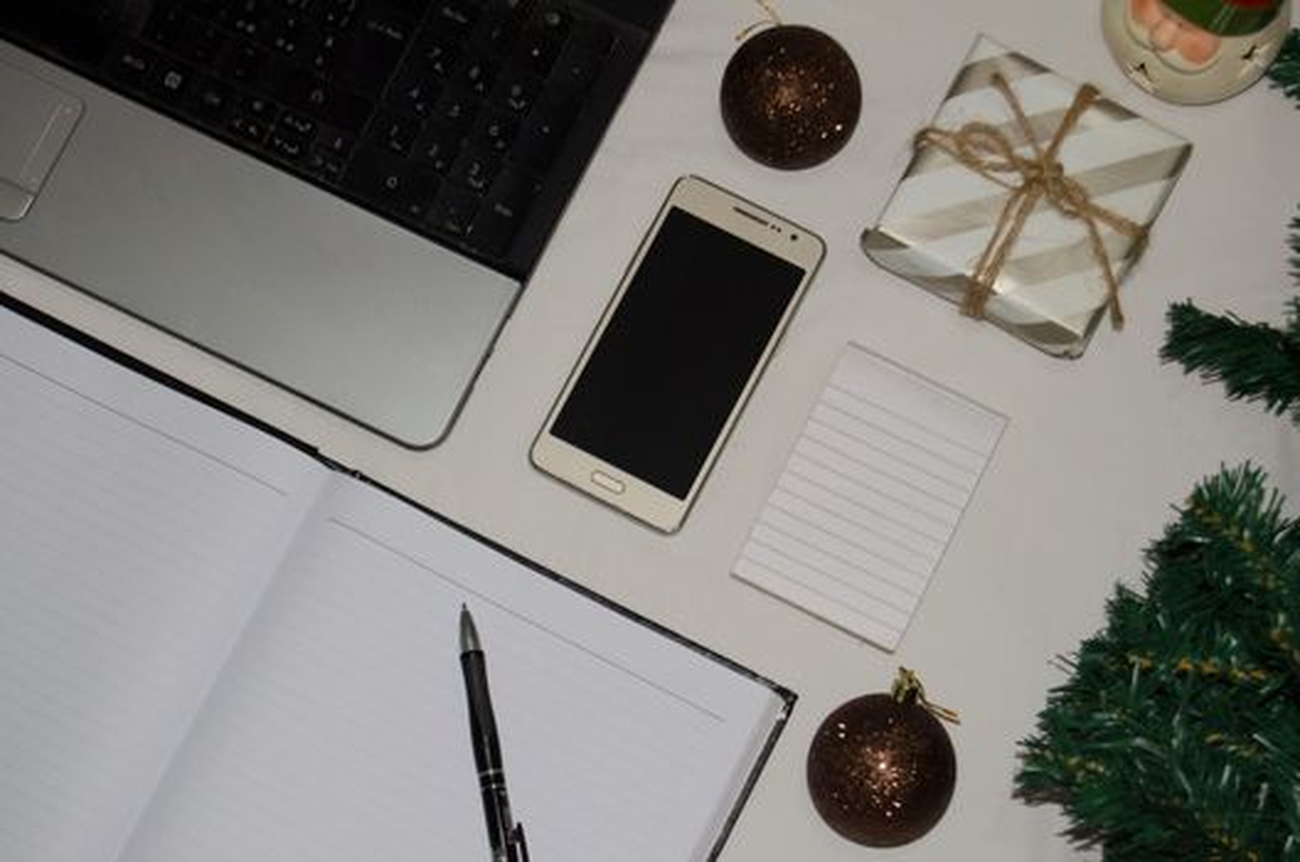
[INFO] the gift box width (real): 11.4 cm.
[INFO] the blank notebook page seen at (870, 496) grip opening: 7.6 cm.
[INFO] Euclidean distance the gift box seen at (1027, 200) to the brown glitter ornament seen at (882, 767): 24.6 cm.
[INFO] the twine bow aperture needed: 10.3 cm.
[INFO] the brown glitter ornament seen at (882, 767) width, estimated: 6.0 cm.
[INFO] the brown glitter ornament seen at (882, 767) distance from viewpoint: 93.8 cm.
